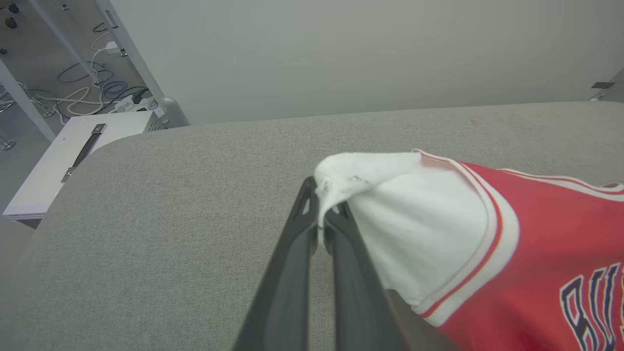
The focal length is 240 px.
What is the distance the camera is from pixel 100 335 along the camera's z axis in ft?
0.670

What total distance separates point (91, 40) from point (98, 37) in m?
0.044

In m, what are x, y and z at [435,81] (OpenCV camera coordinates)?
(0.303, -0.210, 0.573)

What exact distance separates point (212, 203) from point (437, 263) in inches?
9.56

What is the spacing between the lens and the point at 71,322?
21.0 centimetres

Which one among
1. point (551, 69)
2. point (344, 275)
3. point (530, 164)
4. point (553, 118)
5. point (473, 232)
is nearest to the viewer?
point (344, 275)

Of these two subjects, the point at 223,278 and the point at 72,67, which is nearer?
the point at 223,278

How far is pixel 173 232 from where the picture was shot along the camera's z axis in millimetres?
260

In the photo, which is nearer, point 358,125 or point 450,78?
point 358,125

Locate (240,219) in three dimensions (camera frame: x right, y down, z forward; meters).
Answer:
(-0.080, 0.059, 0.268)

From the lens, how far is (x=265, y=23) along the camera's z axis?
45.9 cm

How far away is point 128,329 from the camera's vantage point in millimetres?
207

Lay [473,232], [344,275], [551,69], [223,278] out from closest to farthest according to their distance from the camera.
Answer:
[344,275]
[473,232]
[223,278]
[551,69]

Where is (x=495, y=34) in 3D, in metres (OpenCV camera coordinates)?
(0.386, -0.280, 0.479)

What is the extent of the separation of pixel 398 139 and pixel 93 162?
18.09 inches

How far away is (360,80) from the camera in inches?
22.36

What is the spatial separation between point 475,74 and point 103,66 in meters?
1.598

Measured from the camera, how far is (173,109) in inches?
24.66

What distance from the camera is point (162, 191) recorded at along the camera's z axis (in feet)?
0.969

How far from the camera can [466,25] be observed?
465mm

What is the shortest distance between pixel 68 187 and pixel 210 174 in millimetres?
218

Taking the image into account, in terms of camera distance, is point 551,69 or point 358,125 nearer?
point 358,125

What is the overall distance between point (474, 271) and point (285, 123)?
0.320 m
